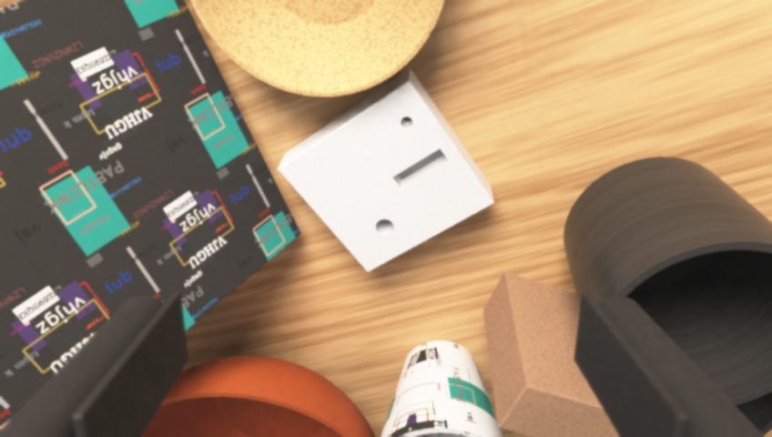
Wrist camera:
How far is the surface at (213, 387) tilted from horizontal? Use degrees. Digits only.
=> 88
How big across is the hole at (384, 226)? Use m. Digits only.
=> 0.01
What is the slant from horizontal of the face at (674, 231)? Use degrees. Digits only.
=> 89
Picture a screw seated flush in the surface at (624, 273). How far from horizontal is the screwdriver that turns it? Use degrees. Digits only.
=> 1
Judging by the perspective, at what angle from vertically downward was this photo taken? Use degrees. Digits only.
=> 31
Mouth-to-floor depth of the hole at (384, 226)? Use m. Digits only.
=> 0.01
